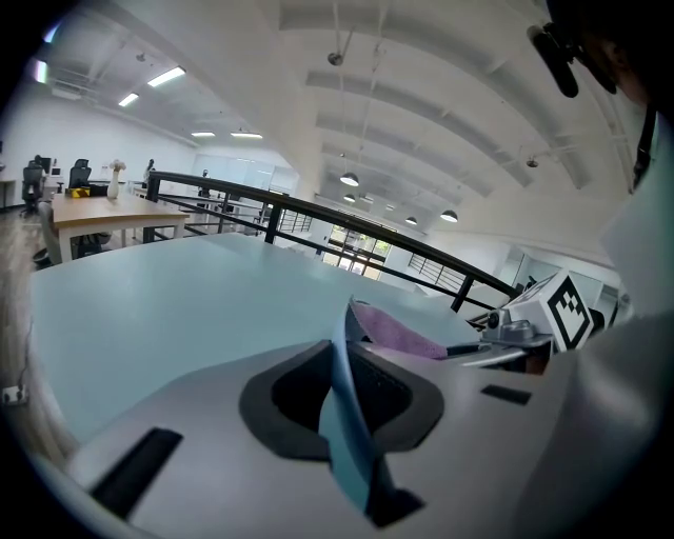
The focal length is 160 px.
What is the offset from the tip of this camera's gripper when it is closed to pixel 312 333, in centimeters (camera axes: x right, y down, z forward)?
(-5.3, 7.2, 16.6)

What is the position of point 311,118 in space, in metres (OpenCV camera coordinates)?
(-0.661, -3.764, 3.183)

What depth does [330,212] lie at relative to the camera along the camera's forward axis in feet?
2.861

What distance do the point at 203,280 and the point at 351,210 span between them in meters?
6.653

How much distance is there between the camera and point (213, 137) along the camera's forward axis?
3450mm

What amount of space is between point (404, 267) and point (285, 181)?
605.2cm

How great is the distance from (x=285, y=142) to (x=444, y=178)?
4.419m

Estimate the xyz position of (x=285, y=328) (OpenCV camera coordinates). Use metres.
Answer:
(-0.090, 0.113, 0.263)

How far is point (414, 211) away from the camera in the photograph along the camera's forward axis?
20.046ft

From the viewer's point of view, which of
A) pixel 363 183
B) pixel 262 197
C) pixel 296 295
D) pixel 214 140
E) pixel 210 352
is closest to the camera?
pixel 210 352

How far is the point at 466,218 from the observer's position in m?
4.640

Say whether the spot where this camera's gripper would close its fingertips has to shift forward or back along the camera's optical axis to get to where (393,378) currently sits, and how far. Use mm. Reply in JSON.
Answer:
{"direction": "back", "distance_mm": 47}

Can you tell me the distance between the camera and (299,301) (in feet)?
1.205

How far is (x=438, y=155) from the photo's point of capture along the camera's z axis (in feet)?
10.312

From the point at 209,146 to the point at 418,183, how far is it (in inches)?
285.76

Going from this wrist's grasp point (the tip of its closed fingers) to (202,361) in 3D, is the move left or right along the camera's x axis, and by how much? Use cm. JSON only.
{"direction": "left", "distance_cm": 17.1}

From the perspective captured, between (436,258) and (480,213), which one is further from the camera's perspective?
(480,213)

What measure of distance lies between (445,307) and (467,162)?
4415mm

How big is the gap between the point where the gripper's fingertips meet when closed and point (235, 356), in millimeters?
169

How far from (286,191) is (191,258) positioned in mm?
5504

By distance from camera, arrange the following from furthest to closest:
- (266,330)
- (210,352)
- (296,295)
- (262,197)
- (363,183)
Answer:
1. (363,183)
2. (262,197)
3. (296,295)
4. (266,330)
5. (210,352)

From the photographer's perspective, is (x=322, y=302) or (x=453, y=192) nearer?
(x=322, y=302)

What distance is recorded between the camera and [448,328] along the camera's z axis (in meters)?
0.463

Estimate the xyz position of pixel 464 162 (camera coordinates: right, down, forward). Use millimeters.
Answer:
(3191, -2563, 2911)

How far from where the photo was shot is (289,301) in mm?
350

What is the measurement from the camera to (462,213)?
475.7 cm
